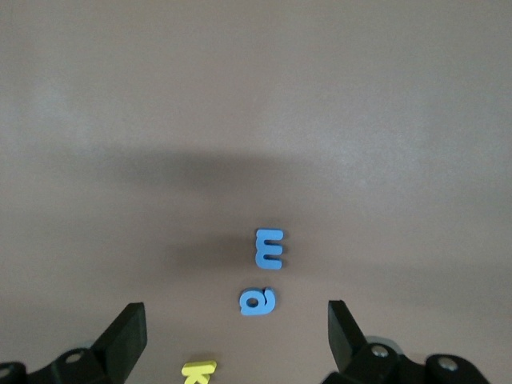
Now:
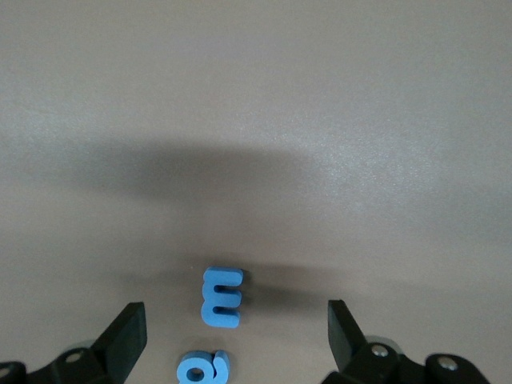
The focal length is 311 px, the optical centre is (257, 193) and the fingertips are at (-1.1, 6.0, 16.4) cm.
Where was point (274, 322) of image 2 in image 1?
[306, 265]
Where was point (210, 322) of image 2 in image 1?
[261, 265]
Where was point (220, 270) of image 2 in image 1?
[268, 229]
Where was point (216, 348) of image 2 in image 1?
[265, 285]
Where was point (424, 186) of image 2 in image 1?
[408, 167]
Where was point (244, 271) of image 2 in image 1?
[284, 229]
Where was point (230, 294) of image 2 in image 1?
[274, 246]
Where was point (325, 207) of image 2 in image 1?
[338, 184]
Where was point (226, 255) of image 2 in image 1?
[271, 219]
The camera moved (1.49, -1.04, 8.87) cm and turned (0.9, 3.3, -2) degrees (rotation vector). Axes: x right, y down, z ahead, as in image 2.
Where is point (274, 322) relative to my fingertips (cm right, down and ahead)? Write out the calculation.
Same point in image 1: (306, 265)
Lens distortion: small
Corrected for the turn = (306, 265) rotated by (-0.9, -3.3, 2) degrees = (285, 271)
Parallax in y = 271 - 322 = -51 px
Pixels from centre = 271 - 193 = 78 px
Depth = (focal length * move down - pixels from centre * move ahead) / parallax = (311 * (-1.04) - 78 * 8.87) / (-51) = (-323.44 - 691.86) / (-51) = -1015.3 / (-51) = 19.9 cm
Right of the camera = (x - centre x) * depth / focal length = (274 - 257) * 19.9 / 311 = 1.1 cm
Down from the camera = (y - centre y) * depth / focal length = (322 - 193) * 19.9 / 311 = 8.3 cm
From the fingertips = (right, down, depth) - fingertips = (1.1, 8.3, 19.9) - (-1.1, 6.0, 16.4) = (2.2, 2.3, 3.5) cm
Between the fingers? no
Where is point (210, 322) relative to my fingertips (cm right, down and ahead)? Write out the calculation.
Same point in image 1: (261, 265)
Lens distortion: small
Corrected for the turn = (261, 265) rotated by (-0.9, -3.3, 2) degrees = (240, 270)
Parallax in y = 270 - 322 = -52 px
Pixels from centre = 270 - 193 = 77 px
Depth = (focal length * move down - pixels from centre * move ahead) / parallax = (311 * (-1.04) - 77 * 8.87) / (-52) = (-323.44 - 682.99) / (-52) = -1006.43 / (-52) = 19.4 cm
Right of the camera = (x - centre x) * depth / focal length = (210 - 257) * 19.4 / 311 = -2.9 cm
Down from the camera = (y - centre y) * depth / focal length = (322 - 193) * 19.4 / 311 = 8.0 cm
From the fingertips = (right, down, depth) - fingertips = (-2.9, 8.0, 19.4) - (-1.1, 6.0, 16.4) = (-1.8, 2.0, 3.0) cm
Between the fingers? no
